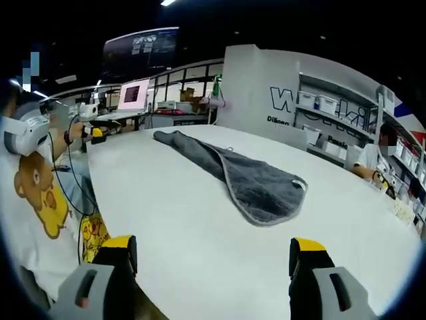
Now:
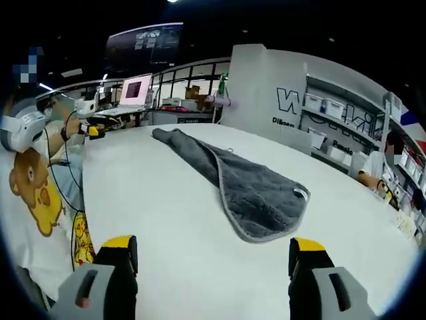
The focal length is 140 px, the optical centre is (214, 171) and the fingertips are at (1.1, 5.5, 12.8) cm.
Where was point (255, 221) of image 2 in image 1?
[261, 208]
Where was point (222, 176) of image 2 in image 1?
[227, 171]
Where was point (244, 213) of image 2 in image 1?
[250, 202]
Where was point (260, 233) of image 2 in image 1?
[267, 218]
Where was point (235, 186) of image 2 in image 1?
[240, 179]
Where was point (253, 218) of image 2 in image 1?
[259, 205]
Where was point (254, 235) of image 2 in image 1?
[261, 219]
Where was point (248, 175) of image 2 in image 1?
[250, 170]
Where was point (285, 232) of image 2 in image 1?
[288, 217]
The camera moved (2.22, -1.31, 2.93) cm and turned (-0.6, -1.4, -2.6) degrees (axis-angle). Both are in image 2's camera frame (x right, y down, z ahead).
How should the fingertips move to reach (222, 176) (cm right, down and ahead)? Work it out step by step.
In image 1: (227, 171)
Lens distortion: small
Corrected for the turn = (227, 171) rotated by (0.6, 1.4, 2.6) degrees = (230, 170)
Disparity in x = 230 - 222 = 8 px, too small to triangulate
Depth: about 32.3 cm
Right of the camera: about 2.0 cm
Down from the camera: about 1.1 cm
Offset = (right, down, depth) - fingertips = (2.0, 1.1, 32.3) - (1.1, 5.5, 12.8) = (0.9, -4.4, 19.5) cm
Is that point where the fingertips would close? no
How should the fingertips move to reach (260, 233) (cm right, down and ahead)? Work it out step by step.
In image 1: (267, 218)
Lens distortion: too large to triangulate
Depth: about 20.4 cm
Right of the camera: about 7.6 cm
Down from the camera: about 10.2 cm
Offset = (right, down, depth) - fingertips = (7.6, 10.2, 20.4) - (1.1, 5.5, 12.8) = (6.5, 4.7, 7.6) cm
Is that point where the fingertips would close? no
